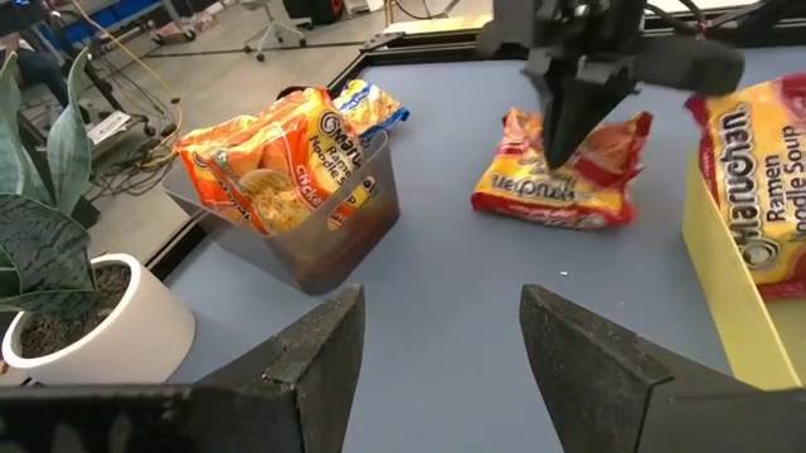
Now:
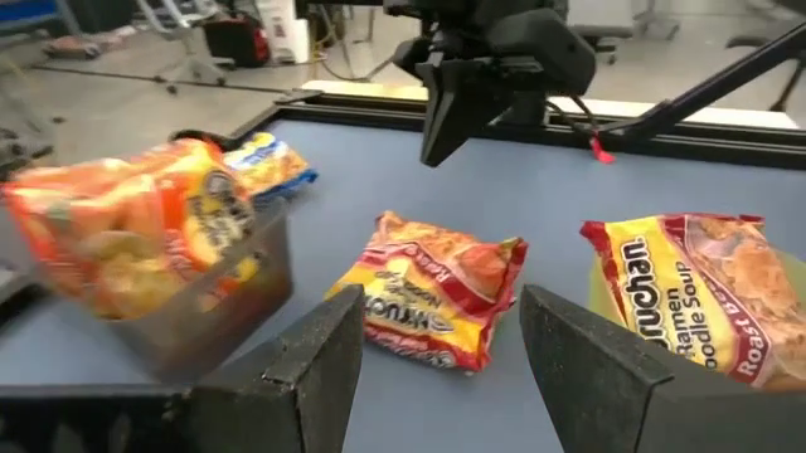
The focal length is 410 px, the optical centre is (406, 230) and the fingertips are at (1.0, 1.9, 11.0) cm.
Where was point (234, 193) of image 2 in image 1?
[345, 130]
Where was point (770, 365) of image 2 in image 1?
out of view
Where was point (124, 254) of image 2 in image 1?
[268, 188]
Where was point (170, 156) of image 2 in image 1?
[291, 105]
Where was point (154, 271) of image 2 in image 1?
[290, 200]
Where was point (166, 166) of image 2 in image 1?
[290, 113]
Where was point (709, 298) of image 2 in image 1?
out of view
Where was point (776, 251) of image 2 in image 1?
out of view
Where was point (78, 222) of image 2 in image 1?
[235, 164]
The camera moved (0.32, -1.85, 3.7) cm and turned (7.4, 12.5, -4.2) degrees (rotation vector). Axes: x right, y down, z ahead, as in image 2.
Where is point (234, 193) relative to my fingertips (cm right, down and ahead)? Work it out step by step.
Match in image 1: (345, 130)
Lens distortion: small
Corrected for the turn = (345, 130) rotated by (-7.4, -12.5, 4.2) degrees = (258, 173)
Parallax in x = 258 - 234 = 24 px
Pixels from centre = 258 - 406 = -148 px
Depth = (focal length * move right - pixels from centre * move ahead) / parallax = (410 * 0.32 - (-148) * 3.7) / 24 = (131.2 - (-547.6)) / 24 = 678.8 / 24 = 28.3 cm
Right of the camera = (x - centre x) * depth / focal length = (234 - 406) * 28.3 / 410 = -11.9 cm
Down from the camera = (y - centre y) * depth / focal length = (193 - 230) * 28.3 / 410 = -2.6 cm
From the fingertips = (right, down, depth) - fingertips = (-11.9, -2.6, 28.3) - (1.0, 1.9, 11.0) = (-12.9, -4.5, 17.3) cm
Between the fingers? no
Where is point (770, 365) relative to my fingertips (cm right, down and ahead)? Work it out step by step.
Match in image 1: out of view, so can't triangulate
Depth by eye ≈ 20.8 cm
Right of the camera ≈ 18.7 cm
Down from the camera ≈ 7.0 cm
From the fingertips = (right, down, depth) - fingertips = (18.7, 7.0, 20.8) - (1.0, 1.9, 11.0) = (17.7, 5.1, 9.8) cm
Between the fingers? no
